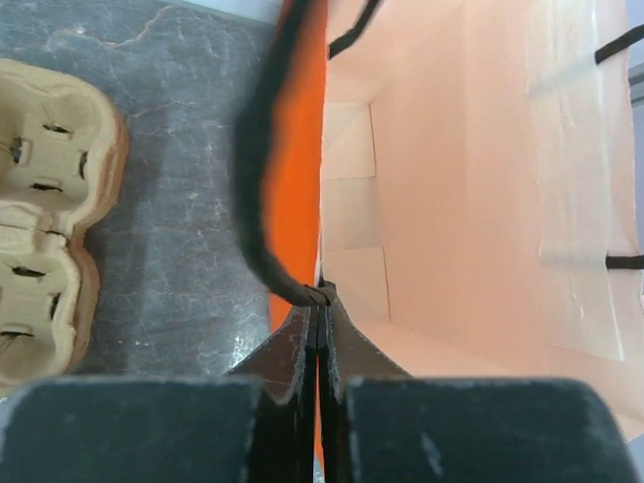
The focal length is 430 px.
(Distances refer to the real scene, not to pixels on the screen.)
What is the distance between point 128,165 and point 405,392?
0.374 metres

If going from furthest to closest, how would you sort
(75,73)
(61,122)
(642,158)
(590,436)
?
1. (642,158)
2. (75,73)
3. (61,122)
4. (590,436)

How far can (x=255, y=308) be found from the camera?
384 mm

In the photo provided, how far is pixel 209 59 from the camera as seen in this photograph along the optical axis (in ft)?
1.238

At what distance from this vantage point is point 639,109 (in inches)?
17.18

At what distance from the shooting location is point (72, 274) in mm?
280

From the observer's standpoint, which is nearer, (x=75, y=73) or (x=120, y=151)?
(x=120, y=151)

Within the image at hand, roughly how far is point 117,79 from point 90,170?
110 millimetres

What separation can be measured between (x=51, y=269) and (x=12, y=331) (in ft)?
0.166

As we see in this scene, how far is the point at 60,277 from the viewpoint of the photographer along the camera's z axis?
31.8 cm

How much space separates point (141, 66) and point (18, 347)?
0.780 feet

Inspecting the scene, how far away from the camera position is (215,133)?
14.86 inches

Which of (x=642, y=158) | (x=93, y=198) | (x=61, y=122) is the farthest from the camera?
(x=642, y=158)

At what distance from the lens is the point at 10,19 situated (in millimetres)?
340

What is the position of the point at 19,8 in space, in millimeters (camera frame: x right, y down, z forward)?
(-241, -186, 341)

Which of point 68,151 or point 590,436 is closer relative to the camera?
point 590,436

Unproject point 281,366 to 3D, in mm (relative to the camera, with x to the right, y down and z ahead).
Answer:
(-8, 24, 84)

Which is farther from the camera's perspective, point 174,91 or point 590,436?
point 174,91

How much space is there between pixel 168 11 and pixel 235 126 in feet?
0.368

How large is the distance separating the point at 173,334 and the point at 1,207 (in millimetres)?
157

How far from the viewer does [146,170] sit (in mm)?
363

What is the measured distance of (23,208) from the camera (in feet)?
0.918

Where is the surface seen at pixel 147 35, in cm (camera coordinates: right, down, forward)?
(-14.8, -17.5, 36.5)
